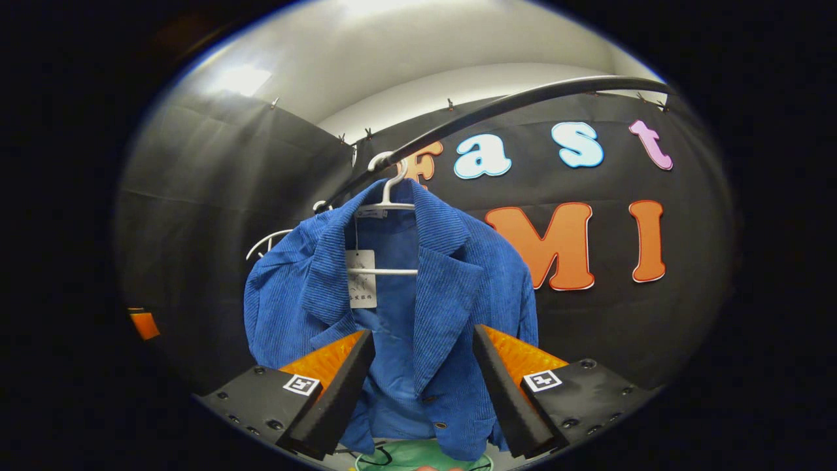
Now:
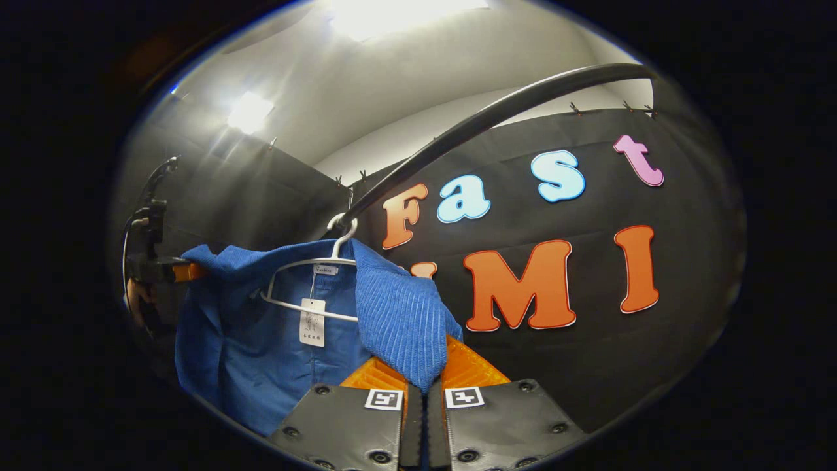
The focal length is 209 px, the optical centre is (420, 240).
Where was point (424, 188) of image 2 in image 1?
[438, 144]
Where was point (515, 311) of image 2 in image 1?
[538, 270]
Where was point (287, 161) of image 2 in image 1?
[290, 120]
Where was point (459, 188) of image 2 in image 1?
[477, 146]
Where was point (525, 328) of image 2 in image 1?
[546, 288]
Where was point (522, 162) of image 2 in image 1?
[543, 128]
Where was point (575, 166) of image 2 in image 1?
[594, 138]
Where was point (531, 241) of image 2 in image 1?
[553, 201]
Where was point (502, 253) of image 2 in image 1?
[525, 210]
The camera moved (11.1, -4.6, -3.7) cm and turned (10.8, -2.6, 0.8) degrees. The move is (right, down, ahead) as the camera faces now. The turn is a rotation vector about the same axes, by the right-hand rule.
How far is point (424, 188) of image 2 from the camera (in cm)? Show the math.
In image 1: (438, 144)
Lens distortion: too large to triangulate
Depth by eye ≈ 105.0 cm
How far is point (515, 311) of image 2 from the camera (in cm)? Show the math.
In image 1: (538, 270)
Lens distortion: too large to triangulate
Depth by eye ≈ 61.3 cm
